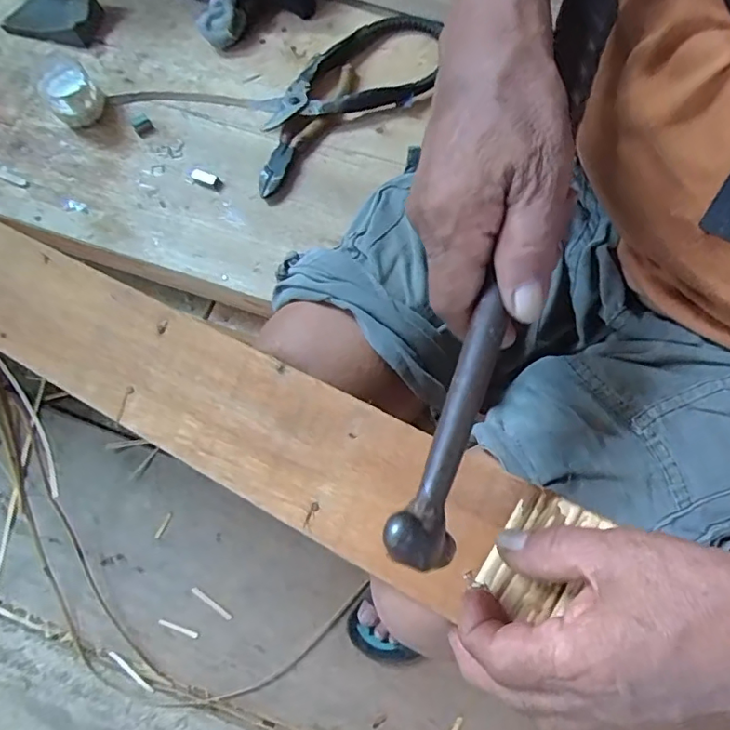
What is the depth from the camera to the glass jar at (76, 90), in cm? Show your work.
Edge pixels: (51, 65), (96, 123)
True size across the line of sight ≈ 7.3 cm
Apparent size = √((96 - 51)² + (123 - 65)²) = 73 px
Focal length ≈ 530 px
Depth = focal length · true size / apparent size = 530 · 7.3 / 73 = 53.0 cm
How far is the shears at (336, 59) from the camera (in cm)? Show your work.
Edge pixels: (264, 129), (441, 23)
True size across the line of sight ≈ 21.2 cm
Apparent size = √((441 - 264)² + (129 - 23)²) = 206 px
Depth = focal length · true size / apparent size = 530 · 21.2 / 206 = 54.5 cm
